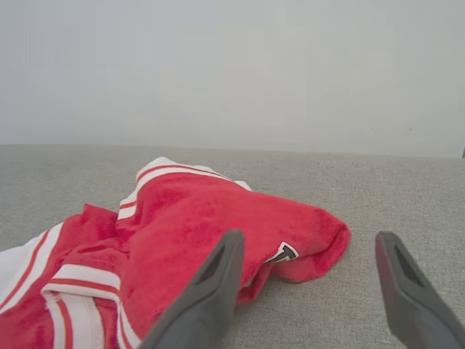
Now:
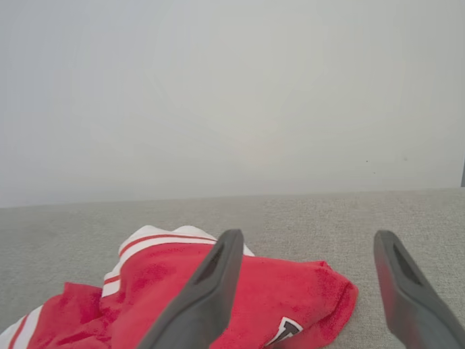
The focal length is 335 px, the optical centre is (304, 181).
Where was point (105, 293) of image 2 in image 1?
[121, 216]
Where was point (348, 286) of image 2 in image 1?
[343, 228]
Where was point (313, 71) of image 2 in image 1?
[327, 32]
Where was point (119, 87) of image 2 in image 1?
[133, 33]
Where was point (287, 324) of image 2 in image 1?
[286, 248]
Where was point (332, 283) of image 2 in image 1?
[328, 223]
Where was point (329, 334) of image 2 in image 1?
[321, 268]
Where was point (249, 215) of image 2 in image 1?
[254, 165]
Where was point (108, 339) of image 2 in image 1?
[126, 252]
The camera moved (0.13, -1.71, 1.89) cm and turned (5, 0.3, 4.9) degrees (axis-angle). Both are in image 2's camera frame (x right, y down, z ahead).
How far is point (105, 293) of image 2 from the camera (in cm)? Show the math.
In image 1: (121, 216)
Lens distortion: small
Corrected for the turn = (121, 216) rotated by (-5, -0.3, -4.9) degrees = (121, 262)
Parallax in y = 262 − 293 = -31 px
Pixels from centre = 262 − 181 = 81 px
Depth = (focal length × move down − pixels from centre × move ahead) / parallax = (335 × (-1.71) − 81 × 1.89) / (-31) = (-572.85 − 153.09) / (-31) = -725.94 / (-31) = 23.4 cm
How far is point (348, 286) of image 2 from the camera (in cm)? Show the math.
In image 1: (343, 228)
Lens distortion: small
Corrected for the turn = (343, 228) rotated by (-5, -0.3, -4.9) degrees = (347, 255)
Parallax in y = 255 − 286 = -31 px
Pixels from centre = 255 − 181 = 74 px
Depth = (focal length × move down − pixels from centre × move ahead) / parallax = (335 × (-1.71) − 74 × 1.89) / (-31) = (-572.85 − 139.86) / (-31) = -712.71 / (-31) = 23.0 cm
